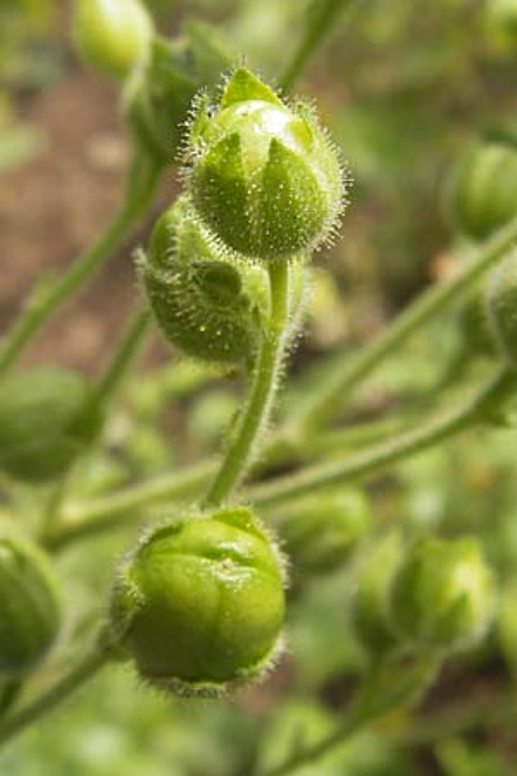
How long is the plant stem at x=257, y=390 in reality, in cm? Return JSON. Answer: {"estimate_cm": 1.5}
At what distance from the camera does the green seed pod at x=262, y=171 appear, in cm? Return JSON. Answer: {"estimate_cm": 11.2}
